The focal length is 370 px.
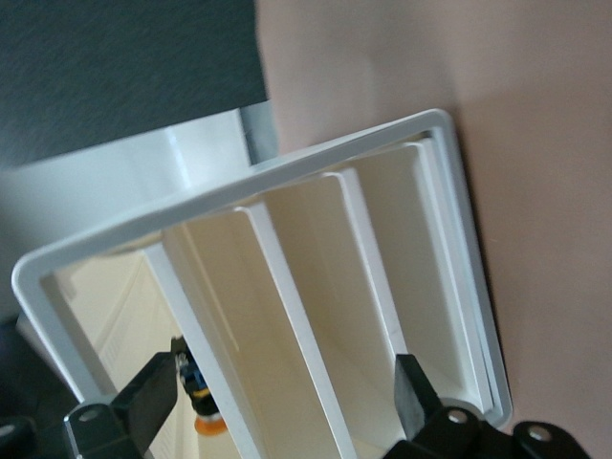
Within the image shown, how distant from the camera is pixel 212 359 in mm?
237

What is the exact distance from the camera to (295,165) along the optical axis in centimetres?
23.2

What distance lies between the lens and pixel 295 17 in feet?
1.48

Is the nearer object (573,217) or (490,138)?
(573,217)

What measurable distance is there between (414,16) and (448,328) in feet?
0.85

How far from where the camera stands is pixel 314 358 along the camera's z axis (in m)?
0.26

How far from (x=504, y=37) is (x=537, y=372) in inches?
9.52

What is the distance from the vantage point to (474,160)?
26.9 centimetres

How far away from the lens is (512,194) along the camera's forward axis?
0.25 m

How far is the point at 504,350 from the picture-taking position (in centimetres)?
31.2

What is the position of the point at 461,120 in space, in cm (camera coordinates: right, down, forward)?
(11.1, -8.2, 26.8)

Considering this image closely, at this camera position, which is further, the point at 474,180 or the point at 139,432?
the point at 474,180

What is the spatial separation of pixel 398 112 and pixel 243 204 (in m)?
0.18

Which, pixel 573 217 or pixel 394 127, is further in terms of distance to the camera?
pixel 394 127

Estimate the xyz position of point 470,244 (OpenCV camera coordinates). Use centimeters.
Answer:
(12.7, 0.8, 28.9)

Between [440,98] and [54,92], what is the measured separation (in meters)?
2.58

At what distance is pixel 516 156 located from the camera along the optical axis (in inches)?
9.24
